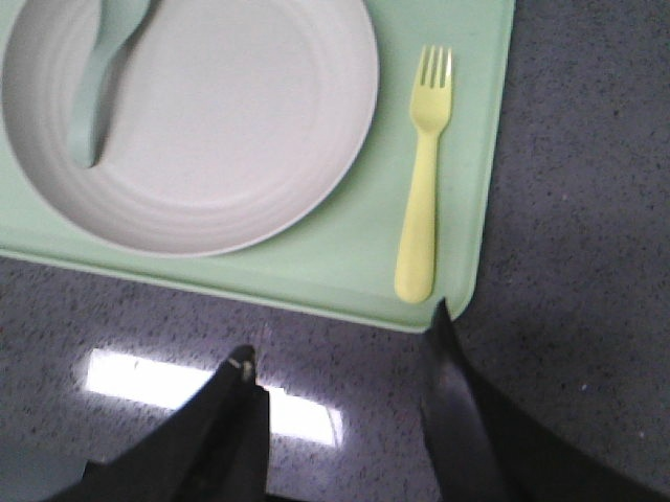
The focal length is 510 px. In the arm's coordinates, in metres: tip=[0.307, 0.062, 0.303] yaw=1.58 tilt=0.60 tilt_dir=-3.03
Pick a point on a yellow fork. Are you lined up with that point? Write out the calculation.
Yellow fork: pixel (431, 94)
Where the gripper would land if lowered straight down: (365, 368)
Error right in the image ≈ 0.047 m
Error up in the image ≈ 0.166 m
Image right, in the arm's axes = (cos(yaw), sin(yaw)) = (cos(1.58), sin(1.58)) = (-0.009, 1.000)
Image up, in the arm's axes = (-sin(yaw), cos(yaw)) = (-1.000, -0.009)
Move = error right · image right + error up · image up = 0.047 · (-0.009, 1.000) + 0.166 · (-1.000, -0.009) = (-0.166, 0.046) m
Goal = tip + move = (0.307, 0.062) + (-0.166, 0.046) = (0.141, 0.108) m
Distance to move = √((-0.166)² + 0.046²) = 0.172 m
Lined up (within 0.02 m)? 0.172 ≥ 0.02, so no
